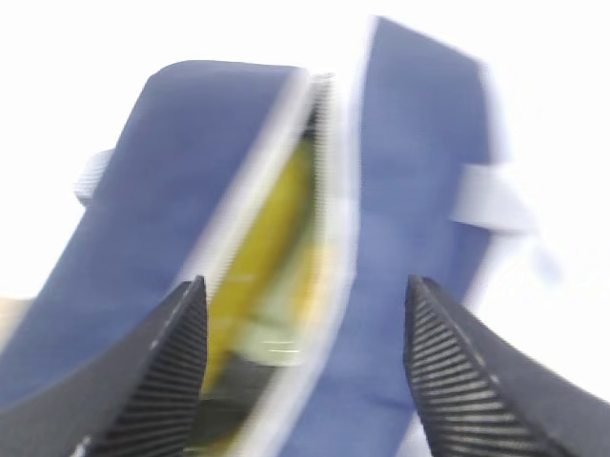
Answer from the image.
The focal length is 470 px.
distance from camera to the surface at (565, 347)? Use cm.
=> Somewhere near 28.0 centimetres.
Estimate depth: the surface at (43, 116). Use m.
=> Roughly 0.493 metres from the viewpoint.
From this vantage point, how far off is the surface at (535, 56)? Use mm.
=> Around 302 millimetres.
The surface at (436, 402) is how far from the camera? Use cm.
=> It's about 9.7 centimetres away.
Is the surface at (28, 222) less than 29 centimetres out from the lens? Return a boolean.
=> false
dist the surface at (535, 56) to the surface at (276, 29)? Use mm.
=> Around 195 millimetres.
